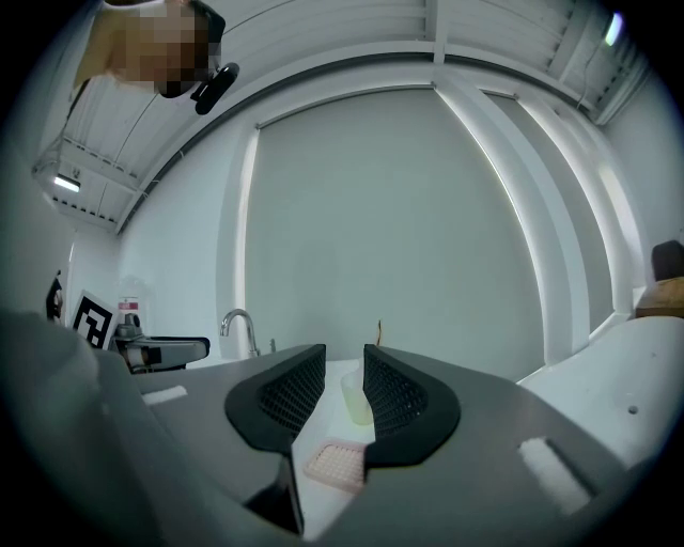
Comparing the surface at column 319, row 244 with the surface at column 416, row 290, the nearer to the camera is the surface at column 416, row 290.
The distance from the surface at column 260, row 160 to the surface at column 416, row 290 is 129.3 centimeters.
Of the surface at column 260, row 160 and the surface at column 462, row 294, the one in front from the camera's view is the surface at column 462, row 294.
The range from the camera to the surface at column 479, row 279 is 59.4 centimeters.
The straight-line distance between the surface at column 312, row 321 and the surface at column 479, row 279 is 77.6 centimeters.
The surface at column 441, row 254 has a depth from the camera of 64.4 centimeters.
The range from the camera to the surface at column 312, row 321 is 70.1 centimeters.
